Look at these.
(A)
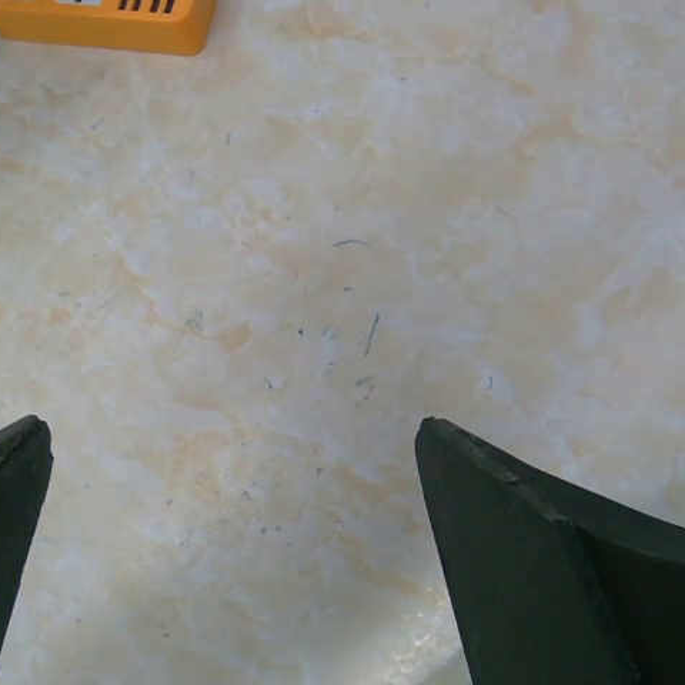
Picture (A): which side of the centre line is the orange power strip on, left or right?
left
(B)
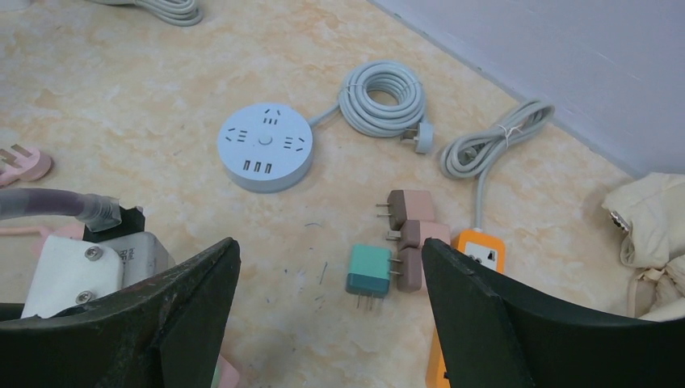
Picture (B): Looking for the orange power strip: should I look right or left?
right
